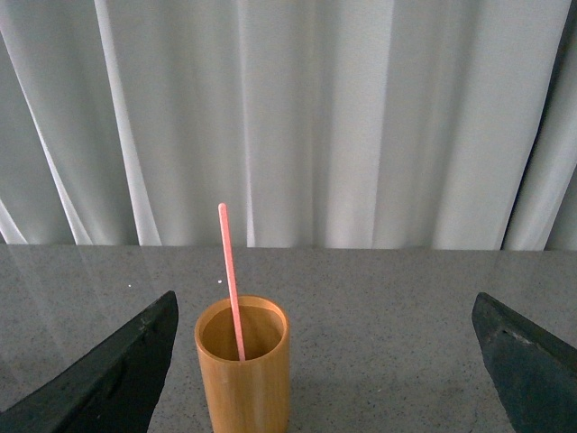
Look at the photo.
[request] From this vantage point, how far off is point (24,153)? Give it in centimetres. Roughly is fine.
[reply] 60 centimetres.
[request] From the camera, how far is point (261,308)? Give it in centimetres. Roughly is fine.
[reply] 34 centimetres.
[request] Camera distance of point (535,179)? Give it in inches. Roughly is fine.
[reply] 22 inches.
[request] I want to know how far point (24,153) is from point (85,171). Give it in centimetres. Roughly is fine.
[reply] 11 centimetres.
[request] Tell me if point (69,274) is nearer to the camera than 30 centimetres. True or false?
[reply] False.
